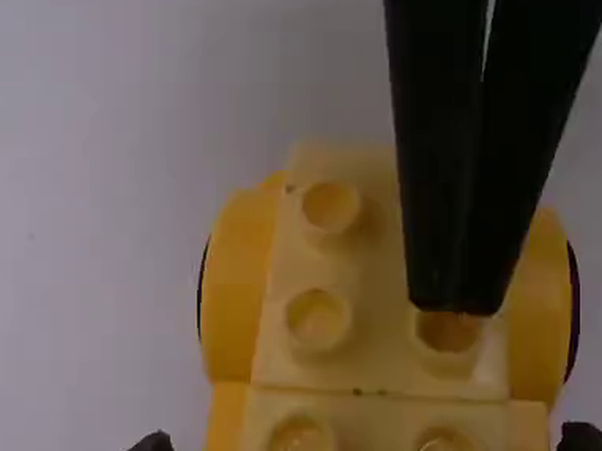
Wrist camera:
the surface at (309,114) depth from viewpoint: 14.8 cm
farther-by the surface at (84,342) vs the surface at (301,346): 5.1 cm
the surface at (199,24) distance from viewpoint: 16.8 cm
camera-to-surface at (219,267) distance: 8.9 cm
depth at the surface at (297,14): 16.7 cm
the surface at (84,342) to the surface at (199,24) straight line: 9.0 cm
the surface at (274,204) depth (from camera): 9.2 cm
